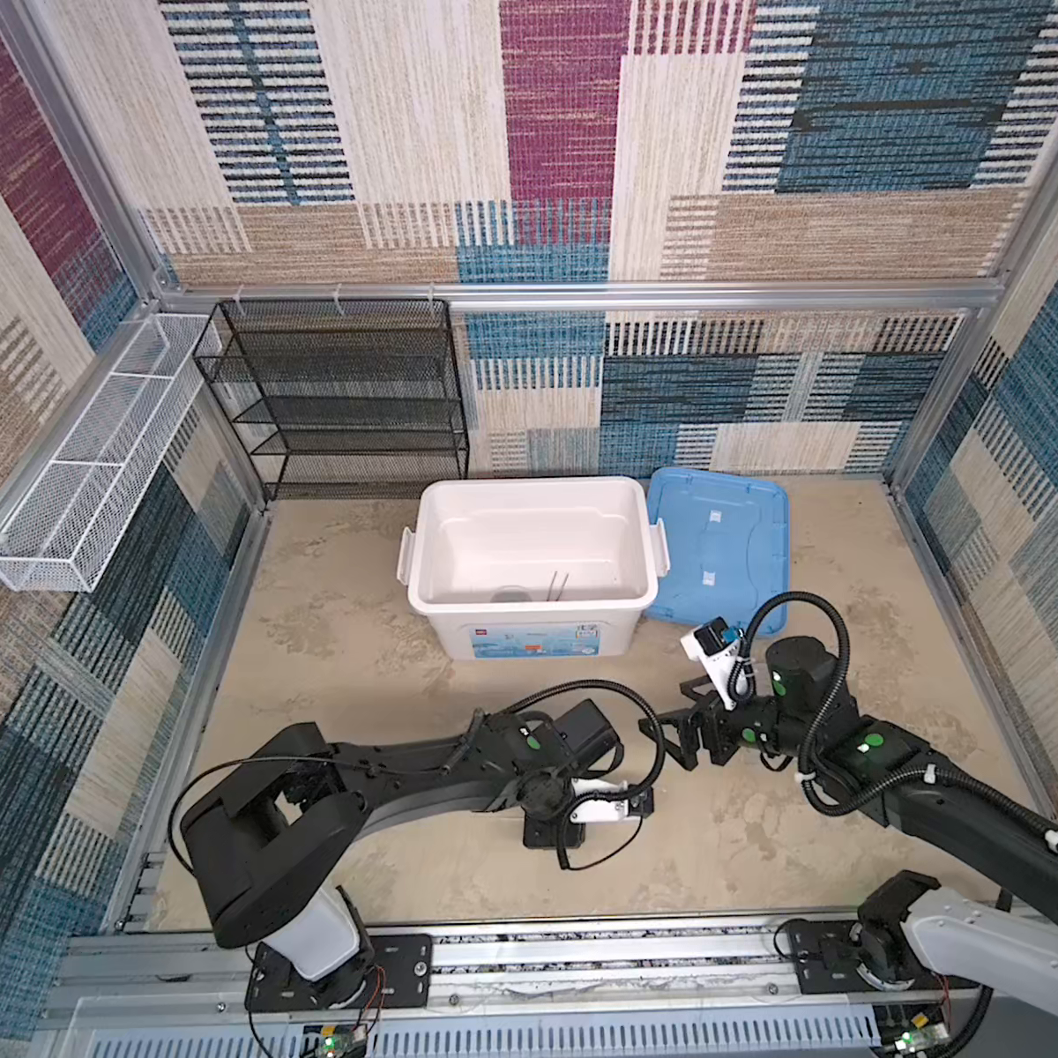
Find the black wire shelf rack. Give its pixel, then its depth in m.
(319, 394), 1.117 m
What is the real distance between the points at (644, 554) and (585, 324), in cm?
38.5
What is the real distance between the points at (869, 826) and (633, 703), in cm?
39.0
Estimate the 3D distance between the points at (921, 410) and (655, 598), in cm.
65.7
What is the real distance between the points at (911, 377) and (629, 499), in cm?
55.5
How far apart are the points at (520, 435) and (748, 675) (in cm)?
64.9
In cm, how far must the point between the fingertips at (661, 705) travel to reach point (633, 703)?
10.5
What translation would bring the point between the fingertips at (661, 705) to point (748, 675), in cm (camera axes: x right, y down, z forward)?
8.0, -5.3, -8.8
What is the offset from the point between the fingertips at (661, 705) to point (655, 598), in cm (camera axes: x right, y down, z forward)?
0.2, -12.5, 6.1
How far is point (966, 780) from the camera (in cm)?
55.0
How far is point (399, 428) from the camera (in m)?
1.177
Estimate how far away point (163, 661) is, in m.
0.958
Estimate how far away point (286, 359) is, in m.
1.063
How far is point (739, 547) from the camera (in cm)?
113.6
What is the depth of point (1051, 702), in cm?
91.2
